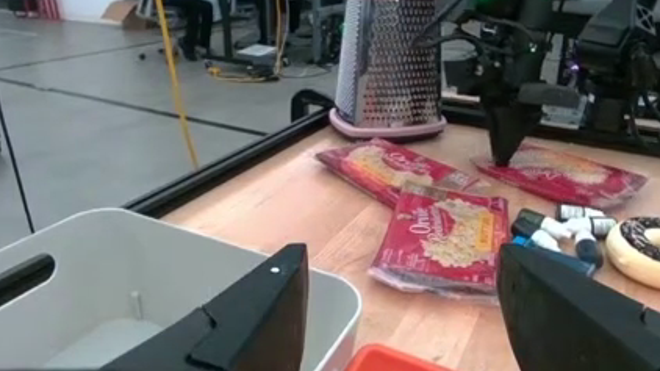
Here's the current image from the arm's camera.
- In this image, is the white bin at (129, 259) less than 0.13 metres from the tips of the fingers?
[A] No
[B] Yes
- [A] No
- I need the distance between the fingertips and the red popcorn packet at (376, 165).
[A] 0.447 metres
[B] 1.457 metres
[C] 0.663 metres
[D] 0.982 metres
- [A] 0.447 metres
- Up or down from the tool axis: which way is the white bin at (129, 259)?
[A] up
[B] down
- [B] down
